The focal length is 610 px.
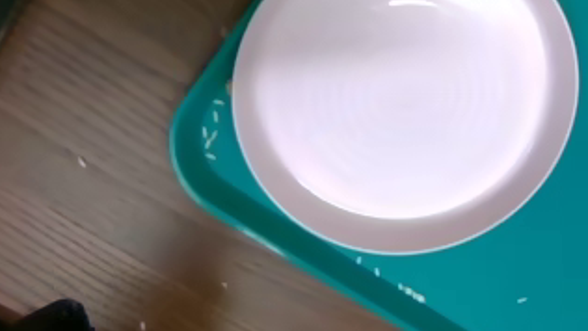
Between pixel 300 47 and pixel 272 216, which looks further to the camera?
pixel 272 216

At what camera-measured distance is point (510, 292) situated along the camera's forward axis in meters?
0.389

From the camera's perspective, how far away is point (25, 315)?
0.400 metres

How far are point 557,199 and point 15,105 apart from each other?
31.6cm

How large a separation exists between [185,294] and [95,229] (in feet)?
0.219

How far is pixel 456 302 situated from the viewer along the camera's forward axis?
1.287ft

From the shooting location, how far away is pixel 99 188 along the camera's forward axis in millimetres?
364

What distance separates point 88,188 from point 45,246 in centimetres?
4.7

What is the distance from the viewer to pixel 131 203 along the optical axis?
1.208 feet

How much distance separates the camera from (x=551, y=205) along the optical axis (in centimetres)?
36.3

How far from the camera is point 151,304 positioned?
0.397 meters

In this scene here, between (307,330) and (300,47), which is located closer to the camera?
(300,47)

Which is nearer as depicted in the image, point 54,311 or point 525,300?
point 54,311

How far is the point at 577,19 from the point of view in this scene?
31.5cm

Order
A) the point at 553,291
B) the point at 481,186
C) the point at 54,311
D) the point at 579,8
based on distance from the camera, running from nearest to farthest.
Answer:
1. the point at 54,311
2. the point at 579,8
3. the point at 481,186
4. the point at 553,291

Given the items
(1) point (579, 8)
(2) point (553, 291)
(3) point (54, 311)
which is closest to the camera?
(3) point (54, 311)

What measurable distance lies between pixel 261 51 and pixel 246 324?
18.1cm

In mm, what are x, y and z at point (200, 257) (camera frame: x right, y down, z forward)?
(-55, 55, 382)

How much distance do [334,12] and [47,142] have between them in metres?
0.173

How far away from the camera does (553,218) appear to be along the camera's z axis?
366 mm

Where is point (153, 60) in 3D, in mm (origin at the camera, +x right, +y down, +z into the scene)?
(-73, -56, 333)

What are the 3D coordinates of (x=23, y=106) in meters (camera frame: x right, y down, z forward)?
(-0.143, -0.032, 0.346)

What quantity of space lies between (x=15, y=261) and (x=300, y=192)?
0.565ft
